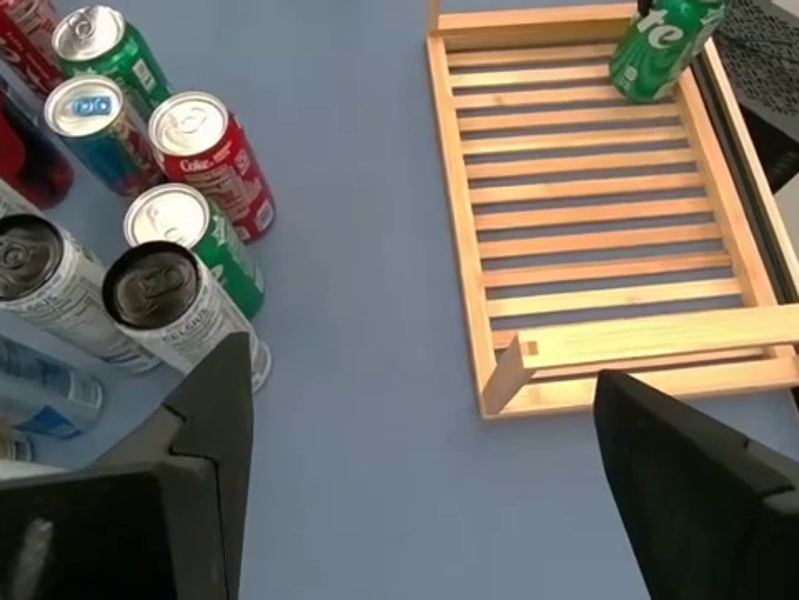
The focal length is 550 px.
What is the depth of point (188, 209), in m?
0.35
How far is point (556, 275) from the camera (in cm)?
45.9
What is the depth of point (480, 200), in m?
0.48
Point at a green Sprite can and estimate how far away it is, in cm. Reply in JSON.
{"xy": [674, 25], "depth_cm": 43.5}
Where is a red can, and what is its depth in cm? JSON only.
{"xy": [205, 155], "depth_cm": 36.6}
